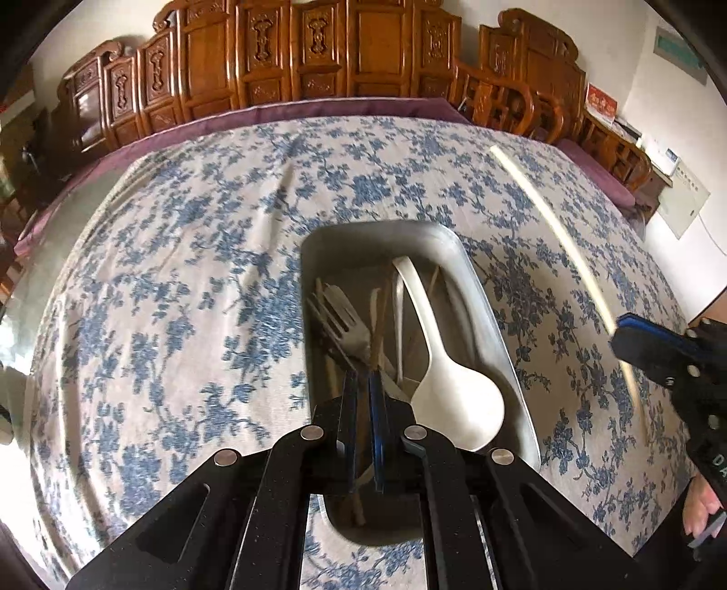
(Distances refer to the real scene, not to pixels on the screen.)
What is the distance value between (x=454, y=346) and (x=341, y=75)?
45.31 inches

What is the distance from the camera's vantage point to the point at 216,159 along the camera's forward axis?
370mm

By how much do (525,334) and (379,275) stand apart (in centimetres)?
14.6

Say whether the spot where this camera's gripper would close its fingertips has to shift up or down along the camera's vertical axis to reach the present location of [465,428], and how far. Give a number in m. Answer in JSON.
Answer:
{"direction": "down", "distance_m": 0.034}

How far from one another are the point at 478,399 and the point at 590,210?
487mm

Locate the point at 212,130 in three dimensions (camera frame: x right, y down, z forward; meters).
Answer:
(-0.511, -0.606, 0.706)

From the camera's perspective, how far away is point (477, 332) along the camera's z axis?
0.623ft

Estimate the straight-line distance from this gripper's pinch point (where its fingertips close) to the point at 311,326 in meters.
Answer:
0.089

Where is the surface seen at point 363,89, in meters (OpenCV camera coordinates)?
(0.003, -0.897, 0.884)

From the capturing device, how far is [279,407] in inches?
7.22

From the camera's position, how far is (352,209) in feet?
0.982

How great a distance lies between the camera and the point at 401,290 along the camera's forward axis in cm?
23.2

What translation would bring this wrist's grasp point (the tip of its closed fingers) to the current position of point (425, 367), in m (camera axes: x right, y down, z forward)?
(0.047, 0.009, 0.073)

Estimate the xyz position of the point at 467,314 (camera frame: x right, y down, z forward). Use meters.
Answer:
(0.081, 0.004, 0.207)

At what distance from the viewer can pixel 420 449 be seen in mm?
73

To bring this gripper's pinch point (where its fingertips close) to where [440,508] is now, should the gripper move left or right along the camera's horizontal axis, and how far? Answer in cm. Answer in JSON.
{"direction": "right", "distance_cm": 1.8}

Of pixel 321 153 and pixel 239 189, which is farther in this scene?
pixel 321 153

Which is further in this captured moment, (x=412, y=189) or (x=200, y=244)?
(x=412, y=189)

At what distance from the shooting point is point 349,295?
0.231m

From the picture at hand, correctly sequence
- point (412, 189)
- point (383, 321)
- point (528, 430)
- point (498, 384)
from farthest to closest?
point (412, 189), point (383, 321), point (498, 384), point (528, 430)

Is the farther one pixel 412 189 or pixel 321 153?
pixel 321 153

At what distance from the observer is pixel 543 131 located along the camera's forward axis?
0.633 m

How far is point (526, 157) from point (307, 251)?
53.1 centimetres

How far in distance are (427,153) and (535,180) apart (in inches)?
8.16

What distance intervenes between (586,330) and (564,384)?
0.266 ft

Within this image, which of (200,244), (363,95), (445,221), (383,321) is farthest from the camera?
(363,95)

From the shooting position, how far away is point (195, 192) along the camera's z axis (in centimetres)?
31.8
